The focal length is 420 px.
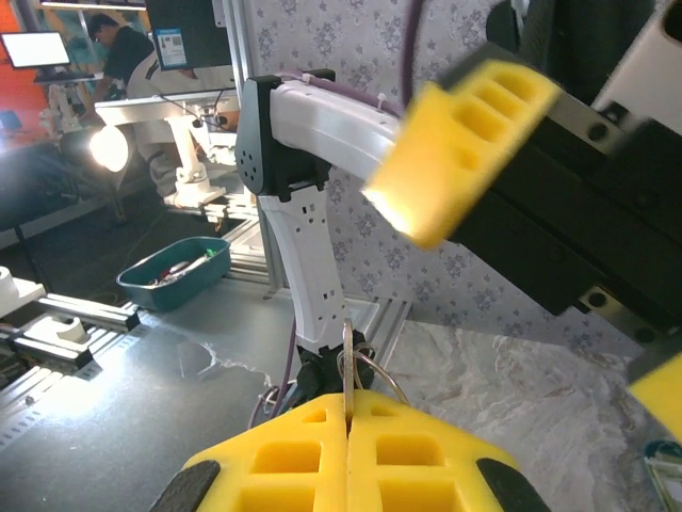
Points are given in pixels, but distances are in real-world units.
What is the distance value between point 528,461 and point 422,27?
621mm

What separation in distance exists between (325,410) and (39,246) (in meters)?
3.480

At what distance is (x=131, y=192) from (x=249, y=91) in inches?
146.05

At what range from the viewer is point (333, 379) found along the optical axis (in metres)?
0.511

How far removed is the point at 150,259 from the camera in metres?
0.967

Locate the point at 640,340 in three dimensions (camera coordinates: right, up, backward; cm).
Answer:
(10.9, -3.1, -15.1)

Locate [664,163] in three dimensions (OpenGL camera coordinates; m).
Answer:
(0.097, 0.028, -0.124)

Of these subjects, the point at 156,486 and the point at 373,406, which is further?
the point at 156,486

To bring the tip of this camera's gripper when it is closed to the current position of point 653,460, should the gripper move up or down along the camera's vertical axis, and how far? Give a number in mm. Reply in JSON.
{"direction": "down", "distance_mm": 210}

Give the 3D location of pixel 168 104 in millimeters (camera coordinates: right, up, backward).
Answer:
(-432, 380, -1030)

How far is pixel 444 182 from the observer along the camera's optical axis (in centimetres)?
9.1

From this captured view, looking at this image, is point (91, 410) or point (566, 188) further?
point (91, 410)

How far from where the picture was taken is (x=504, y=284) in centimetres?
75.7

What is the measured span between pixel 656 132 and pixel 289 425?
0.131m

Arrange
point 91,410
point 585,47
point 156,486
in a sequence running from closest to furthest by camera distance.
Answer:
1. point 585,47
2. point 156,486
3. point 91,410

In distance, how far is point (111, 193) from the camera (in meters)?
3.417

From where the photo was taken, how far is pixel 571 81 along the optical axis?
0.190 metres

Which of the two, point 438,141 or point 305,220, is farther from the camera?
point 305,220

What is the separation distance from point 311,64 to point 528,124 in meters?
0.677

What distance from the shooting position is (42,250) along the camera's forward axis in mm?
2829

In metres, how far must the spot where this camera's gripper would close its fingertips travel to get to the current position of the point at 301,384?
0.467

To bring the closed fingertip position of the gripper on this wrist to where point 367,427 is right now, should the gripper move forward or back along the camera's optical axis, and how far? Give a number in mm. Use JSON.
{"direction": "back", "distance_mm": 20}

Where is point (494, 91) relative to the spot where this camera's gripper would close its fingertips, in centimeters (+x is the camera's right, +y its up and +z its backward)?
(3.8, 7.8, -1.2)

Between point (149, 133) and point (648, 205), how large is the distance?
1.558 meters

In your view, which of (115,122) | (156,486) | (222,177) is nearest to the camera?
(156,486)

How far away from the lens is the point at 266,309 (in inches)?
33.59

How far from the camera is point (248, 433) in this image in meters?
0.073
